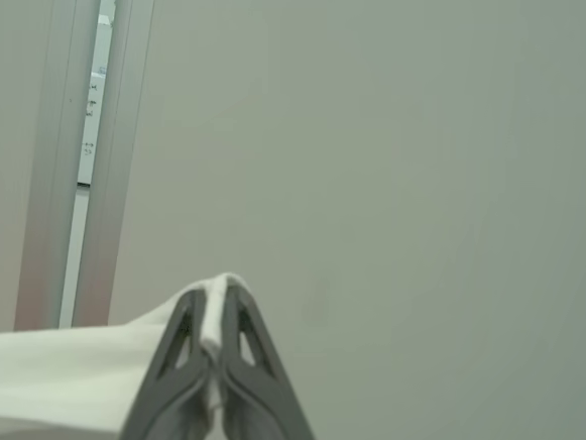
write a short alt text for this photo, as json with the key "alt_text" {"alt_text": "a gripper pinching a piece of white cloth in front of a plain grey wall or panel"}
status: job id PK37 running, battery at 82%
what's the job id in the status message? it's PK37
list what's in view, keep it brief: gripper fingers, white cloth, grey panels, metal strips with a gap
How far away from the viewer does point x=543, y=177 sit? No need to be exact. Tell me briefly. Approximately 21 inches.
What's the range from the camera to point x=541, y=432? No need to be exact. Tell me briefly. About 21 inches from the camera.
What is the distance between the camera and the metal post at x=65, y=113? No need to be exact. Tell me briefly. About 16 inches.
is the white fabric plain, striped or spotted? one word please plain
